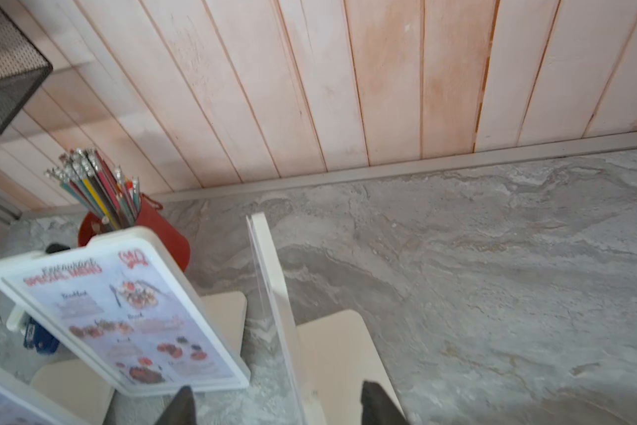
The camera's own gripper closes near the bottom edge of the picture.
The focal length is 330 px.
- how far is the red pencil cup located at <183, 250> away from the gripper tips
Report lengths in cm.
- Right now, the red pencil cup located at <183, 250> is 41.8 cm from the gripper tips.
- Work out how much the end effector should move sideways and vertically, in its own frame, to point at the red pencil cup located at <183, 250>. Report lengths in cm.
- In the gripper frame, pointing the fingers straight at the red pencil cup located at <183, 250> calls for a shift of 14.7 cm to the left and 17.4 cm down.
